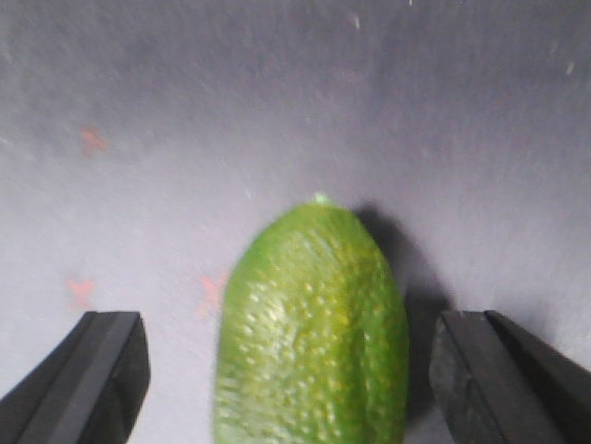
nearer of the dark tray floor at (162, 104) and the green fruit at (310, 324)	green fruit
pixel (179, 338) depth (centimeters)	17.4
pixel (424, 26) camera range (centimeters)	15.7
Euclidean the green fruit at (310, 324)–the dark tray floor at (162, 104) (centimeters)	10.3
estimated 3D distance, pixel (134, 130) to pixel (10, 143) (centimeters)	5.9
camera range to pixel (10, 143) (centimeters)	20.4
